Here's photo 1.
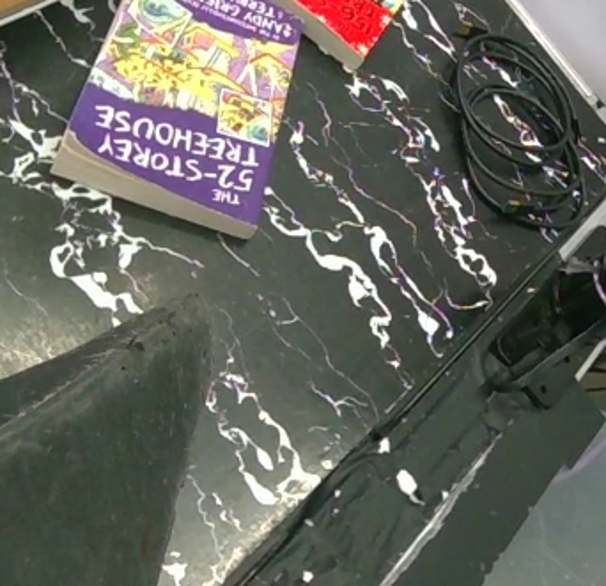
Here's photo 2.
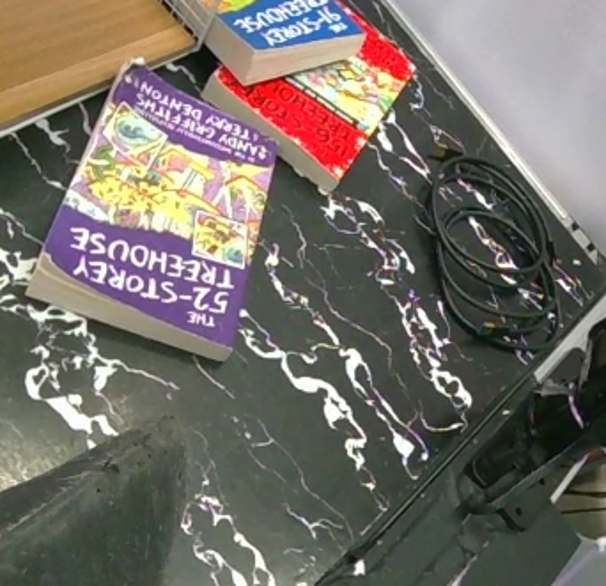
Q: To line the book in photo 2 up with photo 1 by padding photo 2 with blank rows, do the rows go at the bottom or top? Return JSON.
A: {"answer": "bottom"}
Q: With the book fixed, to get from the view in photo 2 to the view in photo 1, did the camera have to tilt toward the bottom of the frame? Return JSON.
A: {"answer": "yes"}
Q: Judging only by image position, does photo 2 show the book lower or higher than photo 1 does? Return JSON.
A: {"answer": "lower"}
